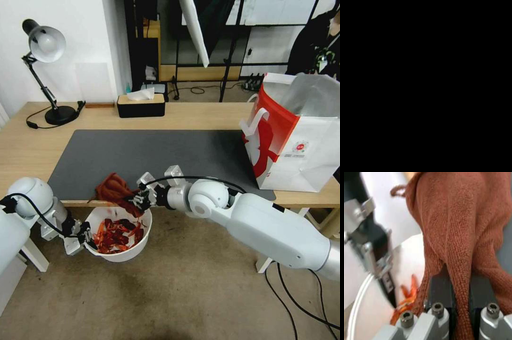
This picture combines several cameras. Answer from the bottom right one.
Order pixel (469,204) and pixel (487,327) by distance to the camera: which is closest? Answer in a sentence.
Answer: Of pixel (469,204) and pixel (487,327), the lower depth value goes to pixel (487,327).
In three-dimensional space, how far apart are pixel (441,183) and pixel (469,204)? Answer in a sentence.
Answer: The Euclidean distance from pixel (441,183) to pixel (469,204) measures 4.3cm.
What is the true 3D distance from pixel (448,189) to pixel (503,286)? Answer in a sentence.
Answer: The distance of pixel (448,189) from pixel (503,286) is about 8.6cm.
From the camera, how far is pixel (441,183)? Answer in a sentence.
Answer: Pixel (441,183) has a depth from the camera of 16.2cm.
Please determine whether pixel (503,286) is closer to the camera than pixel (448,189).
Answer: Yes
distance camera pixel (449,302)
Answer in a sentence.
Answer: From where the picture was taken, pixel (449,302) is about 9.1cm away.
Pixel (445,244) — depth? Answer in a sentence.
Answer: The distance between the lens and pixel (445,244) is 12.8cm.
